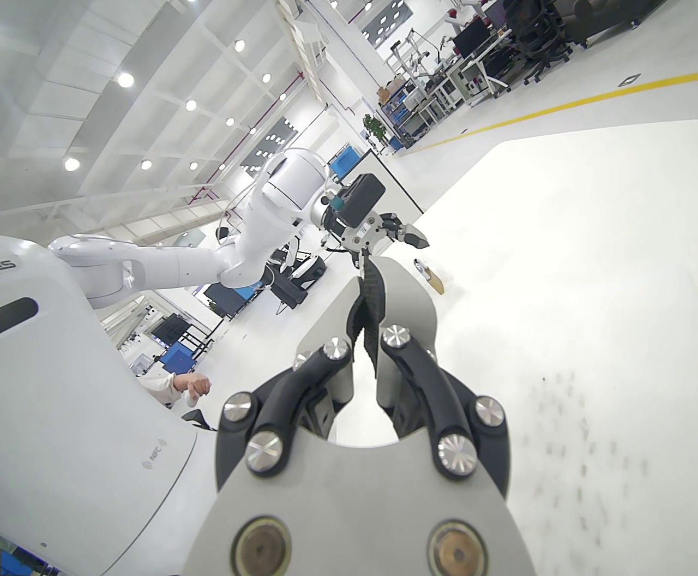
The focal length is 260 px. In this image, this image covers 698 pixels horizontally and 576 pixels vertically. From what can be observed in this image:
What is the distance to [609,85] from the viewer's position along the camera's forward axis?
6.322 feet

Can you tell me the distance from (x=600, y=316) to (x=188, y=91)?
18.581 ft

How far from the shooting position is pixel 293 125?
5.923 meters

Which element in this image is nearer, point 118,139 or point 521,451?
point 521,451

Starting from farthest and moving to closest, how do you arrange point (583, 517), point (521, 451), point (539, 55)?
1. point (539, 55)
2. point (521, 451)
3. point (583, 517)

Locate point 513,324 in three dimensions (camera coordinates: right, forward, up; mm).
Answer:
(168, 275, -53)

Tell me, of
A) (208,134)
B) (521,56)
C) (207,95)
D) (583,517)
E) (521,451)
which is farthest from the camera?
(208,134)

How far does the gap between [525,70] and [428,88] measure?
189.9 cm

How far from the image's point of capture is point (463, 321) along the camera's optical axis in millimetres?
334

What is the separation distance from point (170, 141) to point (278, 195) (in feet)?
18.813

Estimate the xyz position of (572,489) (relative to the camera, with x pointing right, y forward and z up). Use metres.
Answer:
(0.138, 0.150, -0.138)

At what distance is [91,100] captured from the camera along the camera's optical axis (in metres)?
2.711

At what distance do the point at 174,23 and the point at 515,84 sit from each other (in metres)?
4.998

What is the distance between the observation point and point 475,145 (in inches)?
129.03

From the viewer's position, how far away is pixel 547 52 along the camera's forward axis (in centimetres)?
330.5

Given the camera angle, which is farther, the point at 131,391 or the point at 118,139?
the point at 118,139

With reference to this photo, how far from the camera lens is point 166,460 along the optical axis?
306 mm

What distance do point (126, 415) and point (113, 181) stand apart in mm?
5744

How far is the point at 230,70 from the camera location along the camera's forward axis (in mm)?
4320

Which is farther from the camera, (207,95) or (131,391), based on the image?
(207,95)

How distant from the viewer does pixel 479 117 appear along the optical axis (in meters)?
4.148

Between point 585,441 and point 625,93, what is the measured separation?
108.16 inches

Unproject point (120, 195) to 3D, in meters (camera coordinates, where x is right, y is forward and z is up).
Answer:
(-4.337, 4.405, 1.462)
